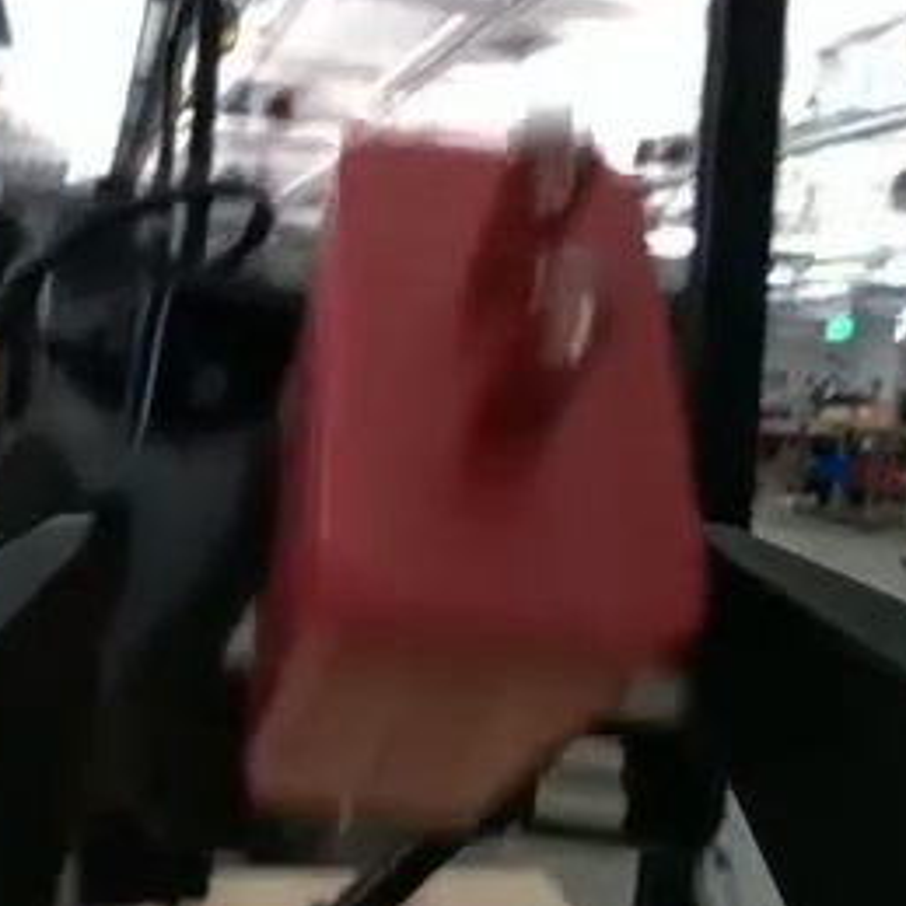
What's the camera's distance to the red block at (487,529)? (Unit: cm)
8.3 centimeters.

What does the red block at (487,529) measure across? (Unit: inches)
1.2 inches.

